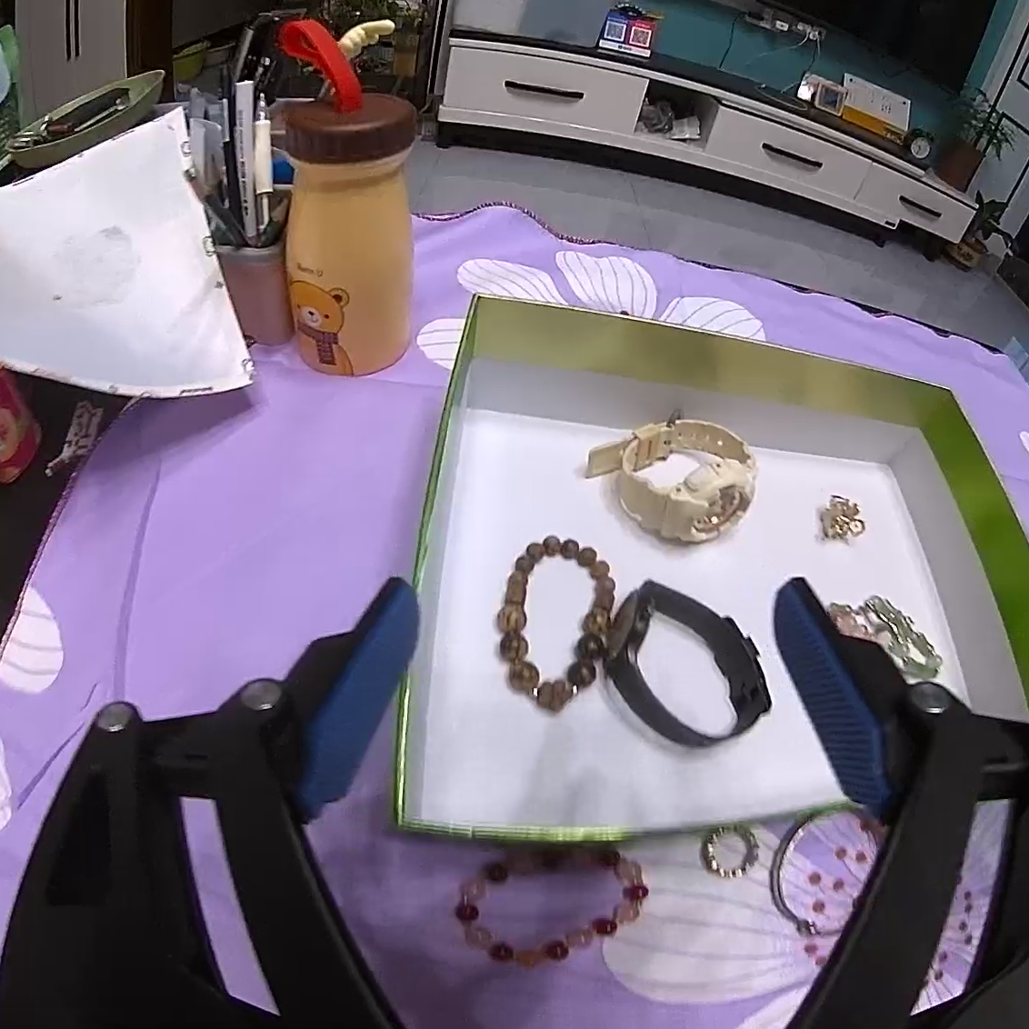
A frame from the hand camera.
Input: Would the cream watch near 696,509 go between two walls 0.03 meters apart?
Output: nope
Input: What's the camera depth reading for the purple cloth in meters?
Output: approx. 0.205 meters
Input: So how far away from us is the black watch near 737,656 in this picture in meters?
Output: approx. 0.211 meters
